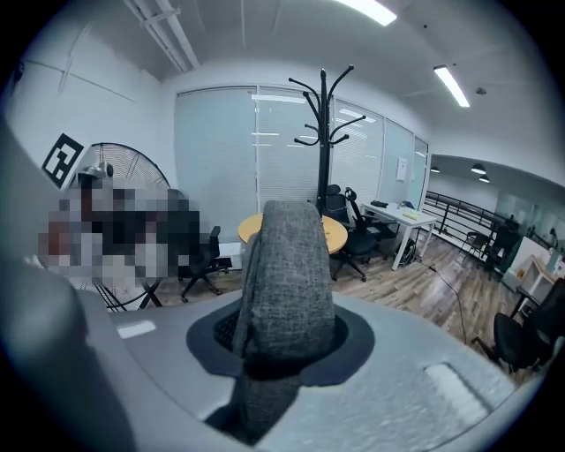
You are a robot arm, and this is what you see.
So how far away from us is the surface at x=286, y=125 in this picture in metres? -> From the look of it, the surface at x=286, y=125 is 1.5 metres from the camera.
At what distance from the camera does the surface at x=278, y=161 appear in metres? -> From the look of it, the surface at x=278, y=161 is 1.6 metres from the camera.
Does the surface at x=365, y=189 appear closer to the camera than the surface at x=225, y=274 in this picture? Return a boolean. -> false
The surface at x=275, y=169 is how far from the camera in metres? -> The distance between the lens and the surface at x=275, y=169 is 1.7 metres.
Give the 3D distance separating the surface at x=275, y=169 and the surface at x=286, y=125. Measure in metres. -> The surface at x=286, y=125 lies at a distance from the surface at x=275, y=169 of about 0.6 metres.
